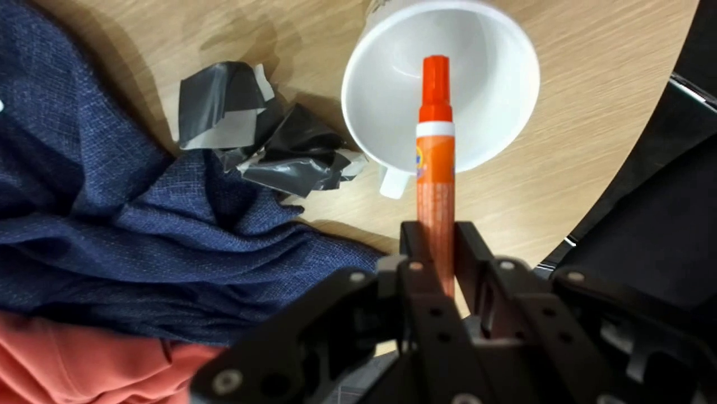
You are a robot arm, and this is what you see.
Determine whether the coral cloth located at (84, 365) is located at a distance greater than 10cm from the camera. Write 1 for yes and 0 for no.
1
Which is further into the scene, the orange marker located at (436, 163) or the cup located at (504, 112)?
Probably the cup.
the point at (557, 157) further from lens than the point at (211, 349)
Write 1 for yes and 0 for no.
0
The point at (309, 276) is less than 20cm from camera, true? Write 1 for yes and 0 for no.
0
From the camera's point of view, is the point at (243, 51) or the point at (206, 162) farther away?
The point at (206, 162) is the more distant one.
